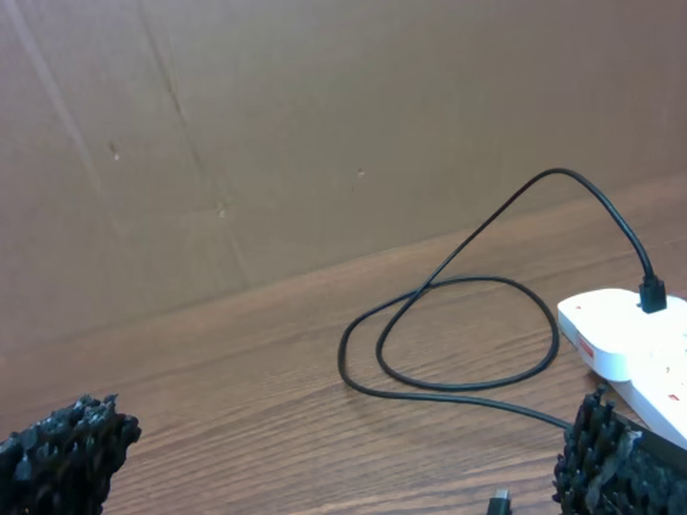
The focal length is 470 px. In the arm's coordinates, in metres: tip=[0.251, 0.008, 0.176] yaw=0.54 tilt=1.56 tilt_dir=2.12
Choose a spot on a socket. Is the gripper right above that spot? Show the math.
Socket: at (674, 364)
Going straight down, the gripper lands: below the picture
Offset right in the picture ≈ 0.165 m
Offset up in the picture ≈ 0.165 m
Picture right, in the arm's axes = (cos(yaw), sin(yaw)) = (cos(0.54), sin(0.54)) = (0.858, 0.514)
Picture up, in the arm's axes = (-sin(yaw), cos(yaw)) = (-0.514, 0.858)
Move = offset right × picture right + offset up × picture up = 0.165 × (0.858, 0.514) + 0.165 × (-0.514, 0.858) = (0.057, 0.226) m
New position = tip + move = (0.251, 0.008) + (0.057, 0.226) = (0.308, 0.234) m
Distance to move = √(0.057² + 0.226²) = 0.233 m
Lined up (within 0.02 m)? 0.233 ≥ 0.02, so no
